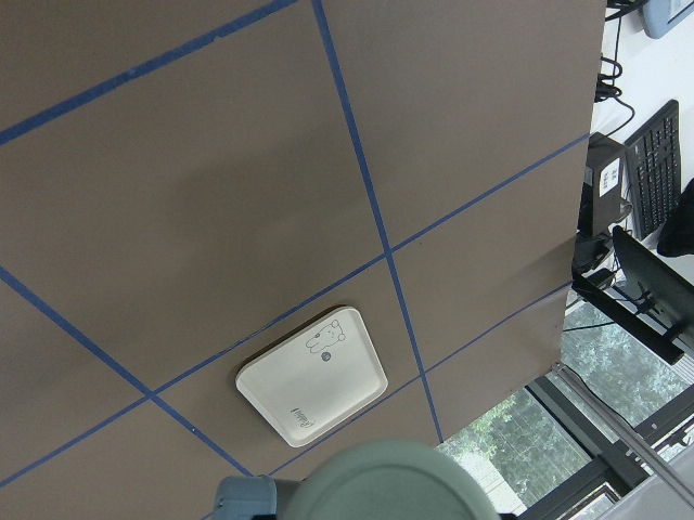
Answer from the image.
Operator: distance camera pixel (320, 34)
Report lengths in centimeters.
Robot: ~50.7 centimeters
Operator: camera to pixel (522, 37) distance pls
Report lengths in centimeters.
Robot: ~63.5 centimeters
Operator: Depth estimate for pixel (491, 221), please. Report lengths in centimeters.
Robot: ~84.7 centimeters
Operator: Find the distance between pixel (145, 286) and the camera. Report lengths in centimeters.
Robot: ~59.3 centimeters
